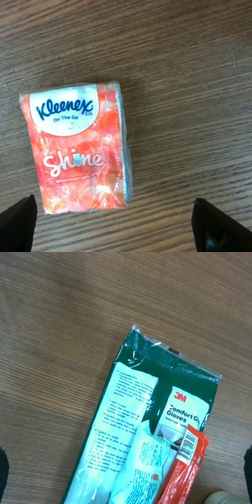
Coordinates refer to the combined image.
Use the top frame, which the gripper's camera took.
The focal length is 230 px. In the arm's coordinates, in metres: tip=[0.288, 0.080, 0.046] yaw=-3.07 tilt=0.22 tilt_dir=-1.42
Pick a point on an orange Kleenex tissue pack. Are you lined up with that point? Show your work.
Orange Kleenex tissue pack: pixel (78, 146)
Where the gripper would land: (115, 174)
Error right in the picture ≈ -0.020 m
Error up in the picture ≈ 0.016 m
Picture right, in the arm's axes = (cos(yaw), sin(yaw)) = (cos(-3.07), sin(-3.07)) = (-0.997, -0.072)
Picture up, in the arm's axes = (-sin(yaw), cos(yaw)) = (0.072, -0.997)
Move = error right * picture right + error up * picture up = -0.020 * (-0.997, -0.072) + 0.016 * (0.072, -0.997) = (0.021, -0.015) m
Target = tip + move = (0.288, 0.080) + (0.021, -0.015) = (0.309, 0.065) m
Distance to move = sqrt(0.021^2 + (-0.015)^2) = 0.026 m
Lined up (within 0.02 m)? 0.026 >= 0.02, so no
